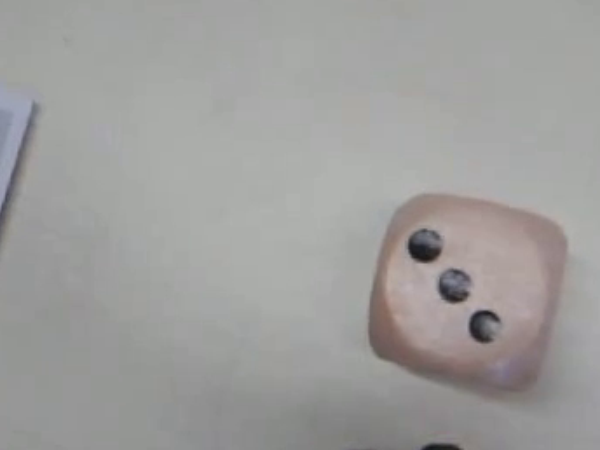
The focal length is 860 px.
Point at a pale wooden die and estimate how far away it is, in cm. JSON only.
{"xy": [468, 278], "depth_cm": 14.0}
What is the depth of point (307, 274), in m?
0.17
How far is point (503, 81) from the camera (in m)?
0.17
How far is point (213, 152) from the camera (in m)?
0.17
